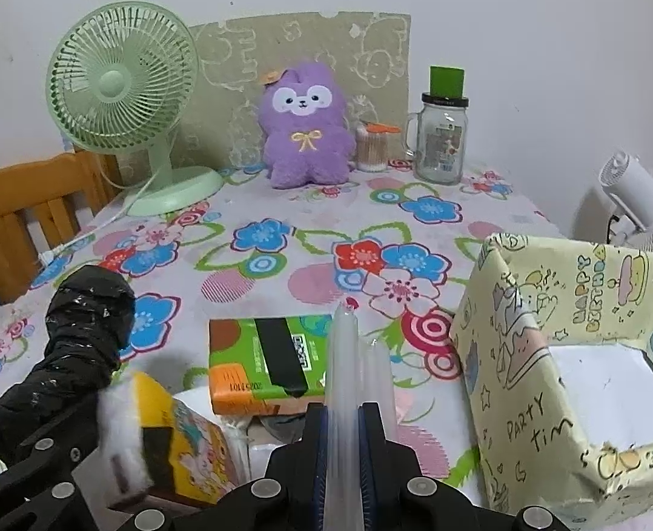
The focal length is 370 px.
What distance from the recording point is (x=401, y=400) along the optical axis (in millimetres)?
227

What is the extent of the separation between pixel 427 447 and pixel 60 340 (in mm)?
203

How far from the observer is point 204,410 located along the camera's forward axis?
194mm

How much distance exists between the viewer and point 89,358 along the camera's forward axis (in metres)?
0.125

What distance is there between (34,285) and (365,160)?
0.531 m

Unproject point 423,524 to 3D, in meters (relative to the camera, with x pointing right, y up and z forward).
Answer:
(0.020, -0.052, 0.061)

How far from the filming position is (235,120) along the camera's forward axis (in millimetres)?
631

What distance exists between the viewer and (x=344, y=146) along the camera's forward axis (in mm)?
549

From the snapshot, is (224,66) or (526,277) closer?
(526,277)

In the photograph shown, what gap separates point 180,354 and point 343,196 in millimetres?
327

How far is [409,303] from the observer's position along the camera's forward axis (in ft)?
1.026

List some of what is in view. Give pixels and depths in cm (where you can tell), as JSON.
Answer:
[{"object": "thin clear plastic bag", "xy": [346, 365]}, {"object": "white fan", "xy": [652, 208], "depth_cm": 52.1}, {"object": "purple plush", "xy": [306, 129], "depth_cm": 52.8}, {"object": "open yellow gift-wrapped box", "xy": [621, 354], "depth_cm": 23.1}]

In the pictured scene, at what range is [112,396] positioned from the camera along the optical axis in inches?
4.61

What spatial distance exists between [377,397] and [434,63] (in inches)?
25.43

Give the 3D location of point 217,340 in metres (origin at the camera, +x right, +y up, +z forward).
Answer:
(-0.058, -0.039, 0.189)

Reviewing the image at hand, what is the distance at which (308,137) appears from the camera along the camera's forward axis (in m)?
0.528

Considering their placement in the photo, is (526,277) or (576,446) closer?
(576,446)

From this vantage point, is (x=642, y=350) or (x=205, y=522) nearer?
(x=205, y=522)
